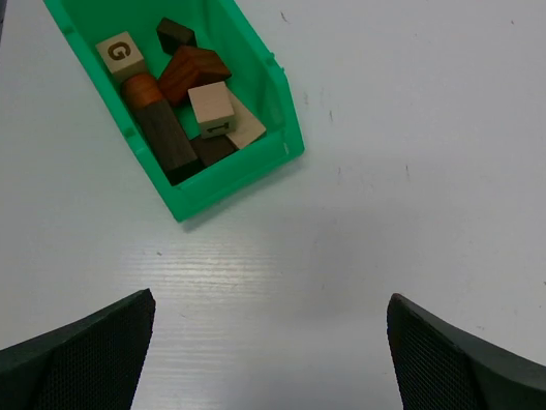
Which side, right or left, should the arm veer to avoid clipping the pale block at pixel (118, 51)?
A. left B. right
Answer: B.
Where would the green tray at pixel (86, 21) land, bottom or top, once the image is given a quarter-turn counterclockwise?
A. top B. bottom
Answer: B.
